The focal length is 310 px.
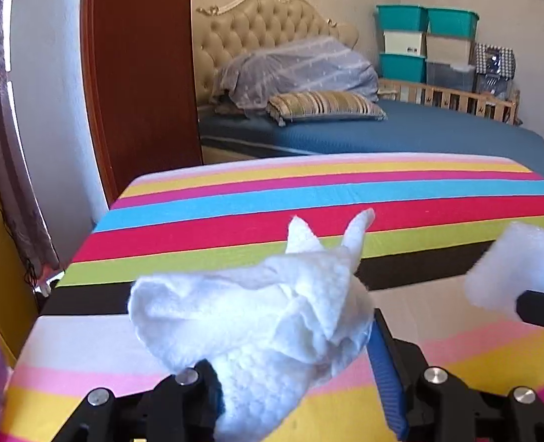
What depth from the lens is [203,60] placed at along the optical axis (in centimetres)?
176.6

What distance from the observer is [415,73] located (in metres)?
2.892

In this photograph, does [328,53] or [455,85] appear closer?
[328,53]

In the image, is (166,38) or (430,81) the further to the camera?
(430,81)

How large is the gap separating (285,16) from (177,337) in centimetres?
257.8

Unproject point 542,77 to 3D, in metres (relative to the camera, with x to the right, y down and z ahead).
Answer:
(2.931, -1.735, 2.152)

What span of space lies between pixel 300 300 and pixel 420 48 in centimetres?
361.8

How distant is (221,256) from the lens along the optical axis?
11.56 inches

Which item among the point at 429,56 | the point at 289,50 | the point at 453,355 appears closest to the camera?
the point at 453,355

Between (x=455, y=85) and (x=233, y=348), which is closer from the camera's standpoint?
(x=233, y=348)

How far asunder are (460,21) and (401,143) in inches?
99.67

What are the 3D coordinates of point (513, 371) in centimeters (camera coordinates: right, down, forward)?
(15.9, 10.0, 13.9)

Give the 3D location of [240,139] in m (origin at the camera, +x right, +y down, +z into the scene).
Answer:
(-0.175, -0.434, 1.610)

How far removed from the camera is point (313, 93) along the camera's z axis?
4.771 ft

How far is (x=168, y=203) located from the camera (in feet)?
1.355

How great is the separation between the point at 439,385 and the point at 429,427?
12 millimetres

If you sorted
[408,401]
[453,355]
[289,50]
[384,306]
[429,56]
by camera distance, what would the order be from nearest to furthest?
[408,401] < [453,355] < [384,306] < [289,50] < [429,56]

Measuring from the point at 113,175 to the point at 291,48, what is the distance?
1587mm

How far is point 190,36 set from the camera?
0.643 m

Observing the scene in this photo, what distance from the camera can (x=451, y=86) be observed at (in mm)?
2637

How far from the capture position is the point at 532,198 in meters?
0.354

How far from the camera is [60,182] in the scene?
3.912ft

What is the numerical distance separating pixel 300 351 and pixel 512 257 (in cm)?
11.9
